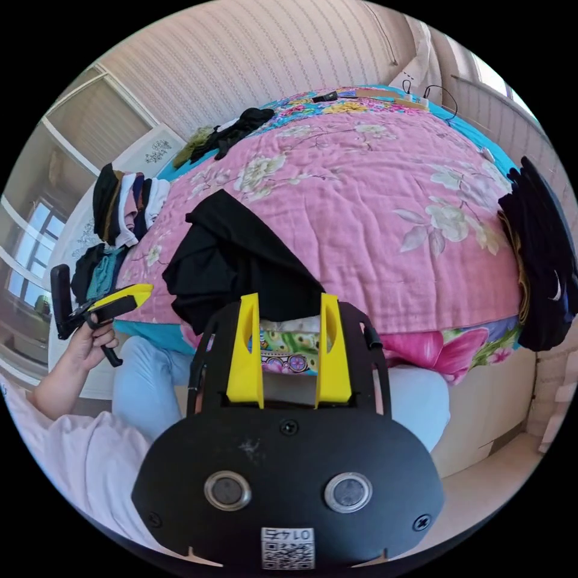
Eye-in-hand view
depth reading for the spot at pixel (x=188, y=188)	560 millimeters
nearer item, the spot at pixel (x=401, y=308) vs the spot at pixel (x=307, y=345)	the spot at pixel (x=401, y=308)
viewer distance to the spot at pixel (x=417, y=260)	188 millimeters
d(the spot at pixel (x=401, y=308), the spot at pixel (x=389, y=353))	61 millimeters
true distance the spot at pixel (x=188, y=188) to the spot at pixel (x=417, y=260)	816 millimeters
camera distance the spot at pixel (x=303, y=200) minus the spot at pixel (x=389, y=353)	93 millimeters
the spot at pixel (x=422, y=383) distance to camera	155 millimeters
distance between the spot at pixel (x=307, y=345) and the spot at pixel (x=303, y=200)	255 millimeters
